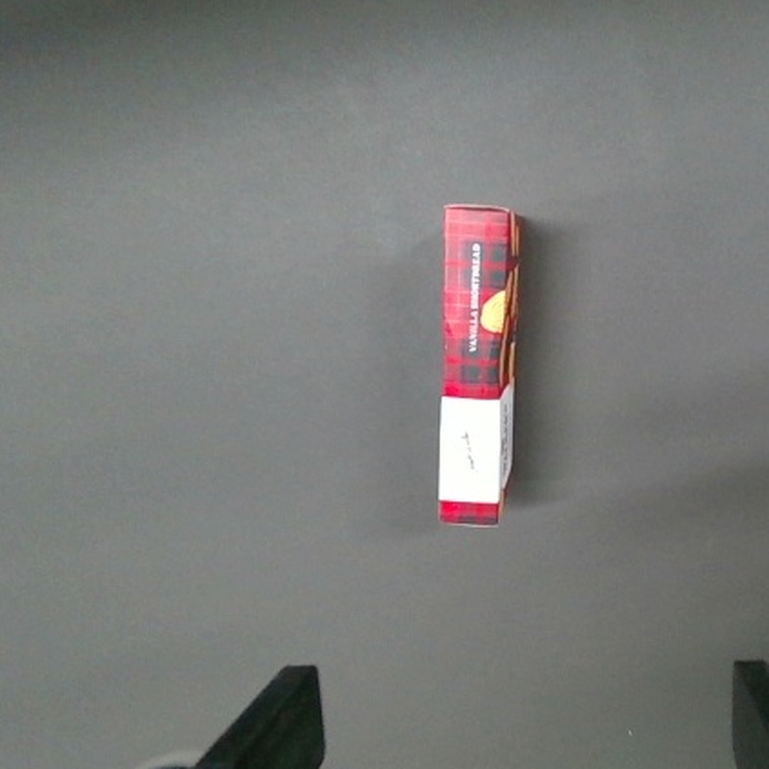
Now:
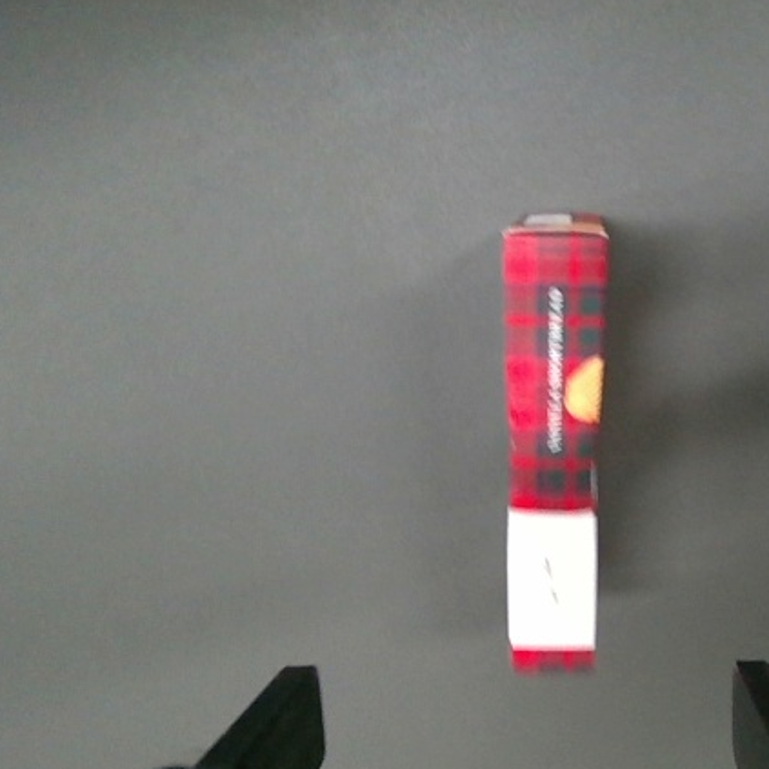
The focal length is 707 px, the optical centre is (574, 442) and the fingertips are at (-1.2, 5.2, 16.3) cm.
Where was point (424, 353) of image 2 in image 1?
[394, 307]
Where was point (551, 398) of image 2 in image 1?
[471, 316]
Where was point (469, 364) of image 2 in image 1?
[428, 317]
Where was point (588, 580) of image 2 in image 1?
[495, 449]
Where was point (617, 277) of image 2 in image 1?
[532, 258]
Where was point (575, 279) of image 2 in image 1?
[489, 237]
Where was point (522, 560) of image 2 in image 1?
[449, 434]
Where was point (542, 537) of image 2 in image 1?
[463, 415]
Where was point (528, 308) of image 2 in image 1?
[458, 256]
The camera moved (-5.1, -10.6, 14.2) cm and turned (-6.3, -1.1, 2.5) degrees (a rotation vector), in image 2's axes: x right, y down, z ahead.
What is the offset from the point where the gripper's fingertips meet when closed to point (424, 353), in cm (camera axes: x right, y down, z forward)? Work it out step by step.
In image 1: (394, 307)
Lens distortion: small
With the camera's turn undone = (394, 307) rotated by (6.3, 1.1, -2.5) degrees = (396, 233)
Shift in y = 233 − 353 = -120 px
Pixels from centre = 233 − 442 = -209 px
Depth = (focal length × move down − pixels from centre × move ahead) / shift = (707 × (-10.6) − (-209) × 14.2) / (-120) = (-7494.2 − (-2967.8)) / (-120) = -4526.4 / (-120) = 37.7 cm
Right of the camera = (x − centre x) × depth / focal length = (424 − 574) × 37.7 / 707 = -8.0 cm
Down from the camera = (y − centre y) × depth / focal length = (353 − 442) × 37.7 / 707 = -4.7 cm
Offset = (right, down, depth) − fingertips = (-8.0, -4.7, 37.7) − (-1.2, 5.2, 16.3) = (-6.8, -9.9, 21.4) cm
Between the fingers? no
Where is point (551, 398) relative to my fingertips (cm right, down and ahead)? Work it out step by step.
In image 1: (471, 316)
Lens distortion: small
With the camera's turn undone = (471, 316) rotated by (6.3, 1.1, -2.5) degrees = (475, 239)
Shift in y = 239 − 398 = -159 px
Pixels from centre = 239 − 442 = -203 px
Depth = (focal length × move down − pixels from centre × move ahead) / shift = (707 × (-10.6) − (-203) × 14.2) / (-159) = (-7494.2 − (-2882.6)) / (-159) = -4611.6 / (-159) = 29.0 cm
Right of the camera = (x − centre x) × depth / focal length = (551 − 574) × 29.0 / 707 = -0.9 cm
Down from the camera = (y − centre y) × depth / focal length = (398 − 442) × 29.0 / 707 = -1.8 cm
Offset = (right, down, depth) − fingertips = (-0.9, -1.8, 29.0) − (-1.2, 5.2, 16.3) = (0.3, -7.0, 12.7) cm
Between the fingers? no
